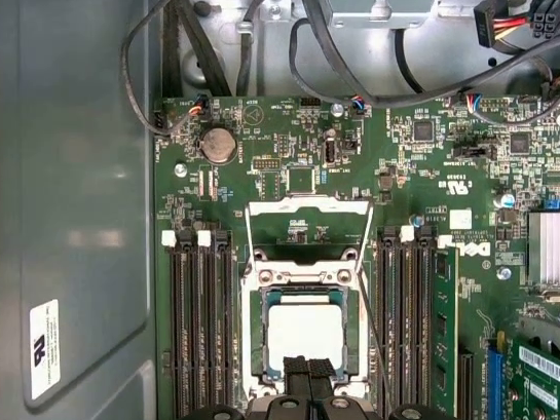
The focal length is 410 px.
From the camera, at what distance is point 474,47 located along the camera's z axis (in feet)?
0.845

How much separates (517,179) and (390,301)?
106mm

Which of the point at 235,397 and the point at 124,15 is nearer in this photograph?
the point at 124,15

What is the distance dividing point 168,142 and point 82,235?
0.097m

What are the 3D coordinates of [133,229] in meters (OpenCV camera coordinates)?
(-0.080, 0.011, 0.220)

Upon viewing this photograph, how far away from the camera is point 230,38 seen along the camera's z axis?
26.4 cm

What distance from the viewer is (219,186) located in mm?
246

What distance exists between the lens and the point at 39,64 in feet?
0.447

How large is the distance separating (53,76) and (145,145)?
0.095 metres

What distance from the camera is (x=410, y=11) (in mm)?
163

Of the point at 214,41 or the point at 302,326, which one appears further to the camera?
the point at 214,41

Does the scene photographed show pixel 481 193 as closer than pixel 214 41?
Yes

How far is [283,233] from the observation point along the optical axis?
245 mm

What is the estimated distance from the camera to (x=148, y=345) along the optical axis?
23.6cm

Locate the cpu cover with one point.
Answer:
(308,206)

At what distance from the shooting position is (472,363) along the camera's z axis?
0.768ft

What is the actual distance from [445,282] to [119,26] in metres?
0.218

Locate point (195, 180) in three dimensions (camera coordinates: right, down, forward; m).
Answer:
(-0.051, -0.018, 0.246)
